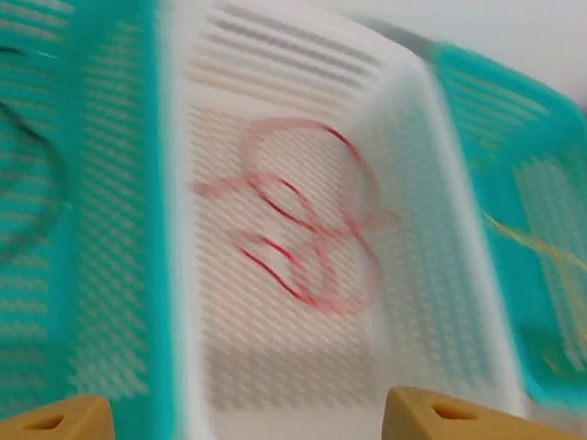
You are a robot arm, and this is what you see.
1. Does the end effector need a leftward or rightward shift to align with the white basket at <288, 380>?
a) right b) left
a) right
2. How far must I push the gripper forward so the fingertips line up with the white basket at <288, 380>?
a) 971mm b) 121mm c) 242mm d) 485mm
c) 242mm
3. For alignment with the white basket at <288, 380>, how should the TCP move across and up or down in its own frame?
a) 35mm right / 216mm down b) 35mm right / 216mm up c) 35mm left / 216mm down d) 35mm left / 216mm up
a) 35mm right / 216mm down
